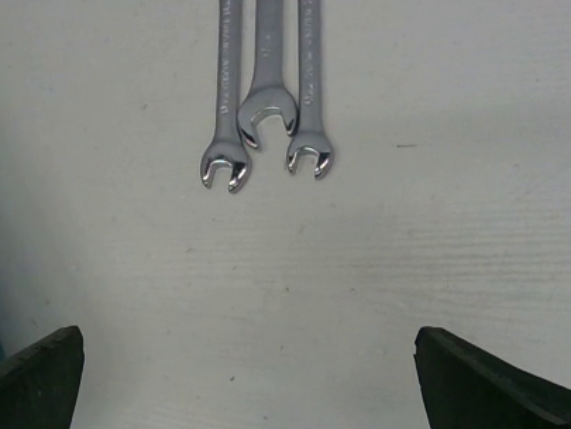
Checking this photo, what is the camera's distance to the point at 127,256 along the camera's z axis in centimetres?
32.0

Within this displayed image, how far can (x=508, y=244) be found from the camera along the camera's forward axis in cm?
25.9

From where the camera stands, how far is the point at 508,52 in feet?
0.92

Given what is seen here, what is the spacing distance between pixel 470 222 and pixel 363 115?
0.08 metres

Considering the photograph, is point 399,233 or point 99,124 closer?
point 399,233

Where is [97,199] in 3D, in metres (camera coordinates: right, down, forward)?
(-0.115, -0.009, 0.335)

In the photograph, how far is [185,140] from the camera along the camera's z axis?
1.066ft

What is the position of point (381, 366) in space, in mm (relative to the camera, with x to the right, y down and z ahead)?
(46, 73, 263)

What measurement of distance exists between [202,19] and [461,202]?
188 millimetres

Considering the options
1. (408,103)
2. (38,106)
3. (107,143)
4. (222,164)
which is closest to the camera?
(408,103)

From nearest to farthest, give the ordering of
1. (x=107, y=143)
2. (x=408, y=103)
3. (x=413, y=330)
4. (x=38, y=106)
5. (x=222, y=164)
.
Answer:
1. (x=413, y=330)
2. (x=408, y=103)
3. (x=222, y=164)
4. (x=107, y=143)
5. (x=38, y=106)

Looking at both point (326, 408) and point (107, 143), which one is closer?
point (326, 408)

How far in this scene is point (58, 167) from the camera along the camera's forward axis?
0.35 meters

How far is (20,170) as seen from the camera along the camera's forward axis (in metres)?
0.36

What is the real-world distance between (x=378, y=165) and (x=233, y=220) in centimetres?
8.2

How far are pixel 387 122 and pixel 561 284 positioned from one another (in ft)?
0.37

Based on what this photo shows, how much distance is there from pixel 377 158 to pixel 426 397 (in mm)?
164

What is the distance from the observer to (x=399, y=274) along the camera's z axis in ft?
0.89

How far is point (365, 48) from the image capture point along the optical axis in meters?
0.30

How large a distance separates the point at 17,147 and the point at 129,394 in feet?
0.60

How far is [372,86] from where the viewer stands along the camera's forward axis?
0.30m

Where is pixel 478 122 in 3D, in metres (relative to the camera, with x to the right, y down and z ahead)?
(0.093, -0.044, 0.276)

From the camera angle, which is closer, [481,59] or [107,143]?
[481,59]
